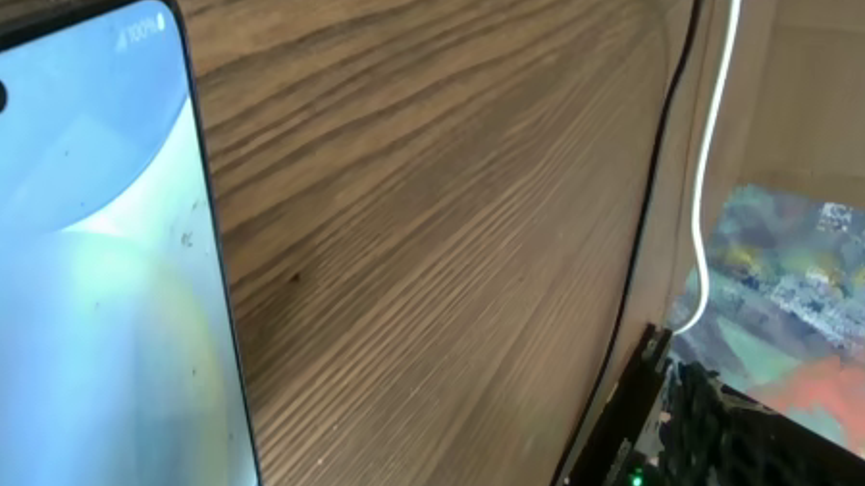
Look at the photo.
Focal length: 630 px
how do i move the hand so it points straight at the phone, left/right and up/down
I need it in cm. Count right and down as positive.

(-4.6, -1.4)

